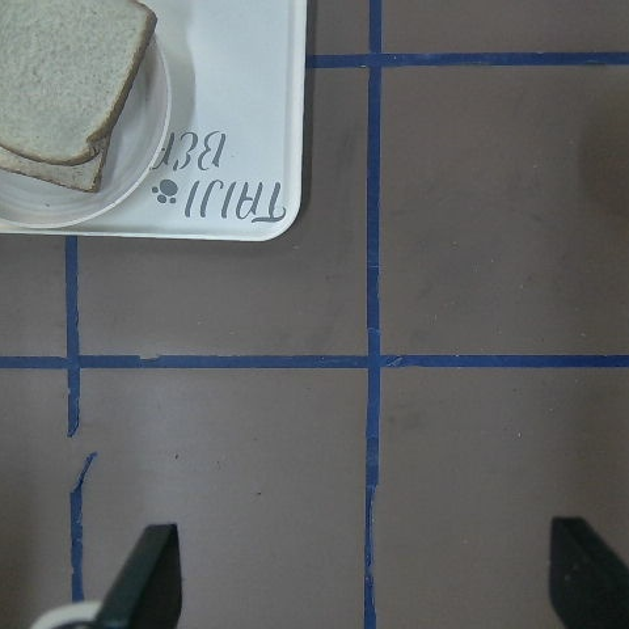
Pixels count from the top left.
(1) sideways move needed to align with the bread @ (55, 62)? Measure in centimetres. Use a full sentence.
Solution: The side-to-side move that centers the gripper on the bread @ (55, 62) is 20.1 cm to the left.
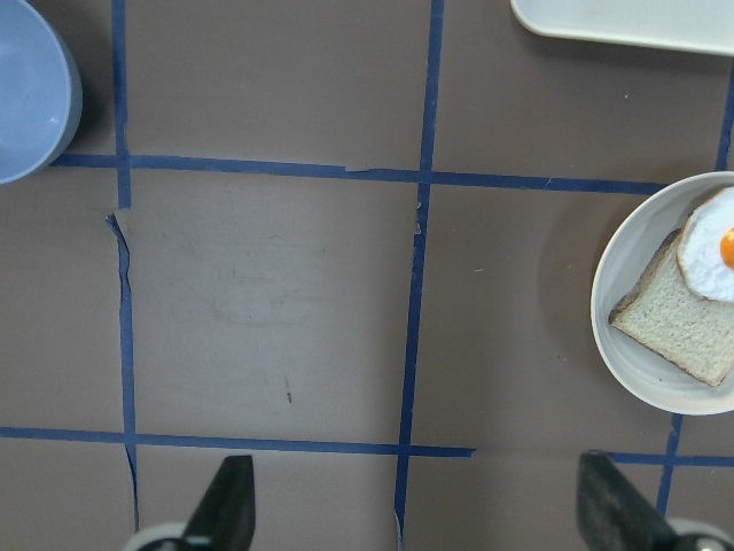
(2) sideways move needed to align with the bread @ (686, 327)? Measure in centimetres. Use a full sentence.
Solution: The side-to-side move that centers the gripper on the bread @ (686, 327) is 24.5 cm to the right.
